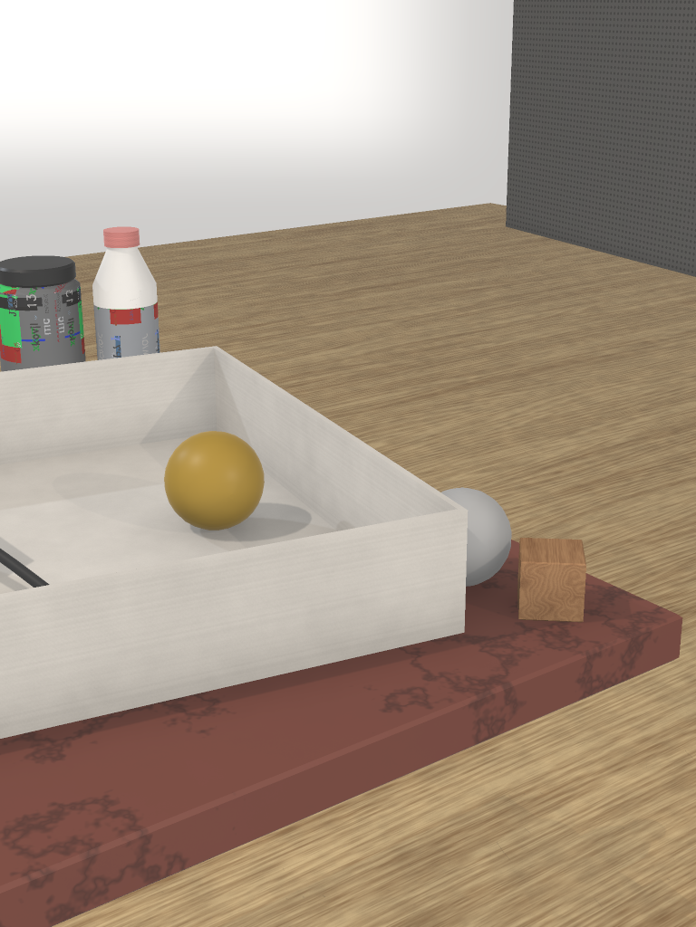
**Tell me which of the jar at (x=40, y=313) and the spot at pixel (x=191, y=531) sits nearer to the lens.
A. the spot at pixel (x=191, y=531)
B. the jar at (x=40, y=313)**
A.

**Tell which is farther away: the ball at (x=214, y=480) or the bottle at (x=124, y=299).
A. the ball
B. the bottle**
B.

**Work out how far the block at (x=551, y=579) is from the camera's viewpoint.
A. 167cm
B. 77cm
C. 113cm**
B.

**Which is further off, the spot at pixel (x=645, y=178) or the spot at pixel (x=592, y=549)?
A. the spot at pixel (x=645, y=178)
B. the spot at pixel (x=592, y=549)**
A.

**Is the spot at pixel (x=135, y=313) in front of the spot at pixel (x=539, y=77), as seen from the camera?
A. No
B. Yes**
B.

